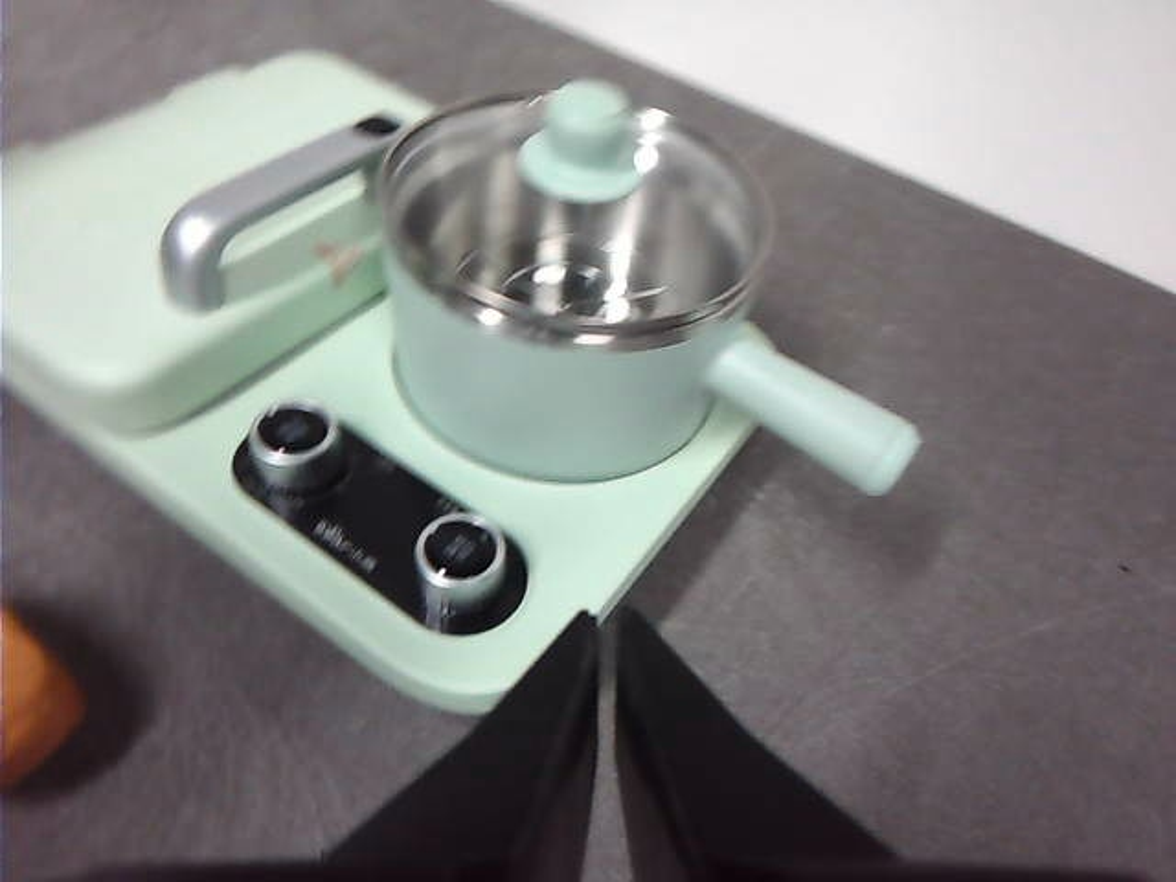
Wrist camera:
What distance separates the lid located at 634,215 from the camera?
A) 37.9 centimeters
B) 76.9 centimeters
A
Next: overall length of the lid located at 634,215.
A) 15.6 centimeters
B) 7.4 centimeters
A
